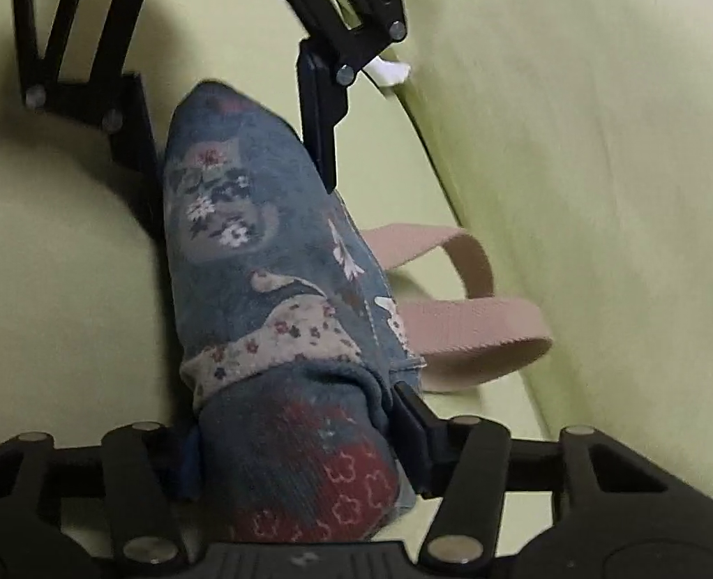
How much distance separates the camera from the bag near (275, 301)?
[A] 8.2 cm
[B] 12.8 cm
[B] 12.8 cm
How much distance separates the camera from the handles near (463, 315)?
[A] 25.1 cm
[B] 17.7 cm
[A] 25.1 cm
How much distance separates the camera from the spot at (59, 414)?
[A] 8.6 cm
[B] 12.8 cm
[B] 12.8 cm
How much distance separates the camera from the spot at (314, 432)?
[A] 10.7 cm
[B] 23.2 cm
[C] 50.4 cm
[A] 10.7 cm
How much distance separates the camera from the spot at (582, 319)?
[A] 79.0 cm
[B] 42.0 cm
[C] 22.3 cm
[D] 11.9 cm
[B] 42.0 cm
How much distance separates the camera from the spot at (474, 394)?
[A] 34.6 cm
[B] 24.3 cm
[A] 34.6 cm
